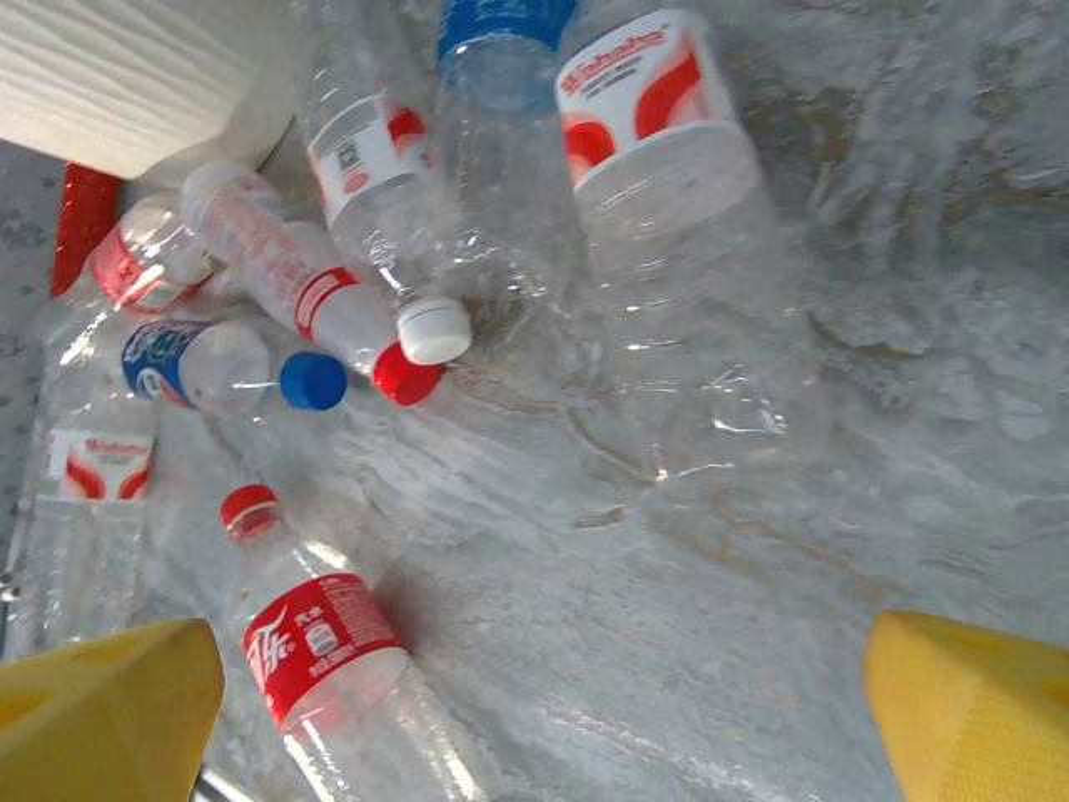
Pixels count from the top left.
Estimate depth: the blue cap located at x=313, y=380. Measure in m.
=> Approximately 0.33 m
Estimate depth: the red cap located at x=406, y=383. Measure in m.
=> Approximately 0.32 m
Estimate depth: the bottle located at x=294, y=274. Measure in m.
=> Approximately 0.34 m
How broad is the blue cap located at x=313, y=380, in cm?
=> Approximately 3 cm
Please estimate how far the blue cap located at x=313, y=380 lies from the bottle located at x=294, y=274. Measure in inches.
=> Approximately 2 in
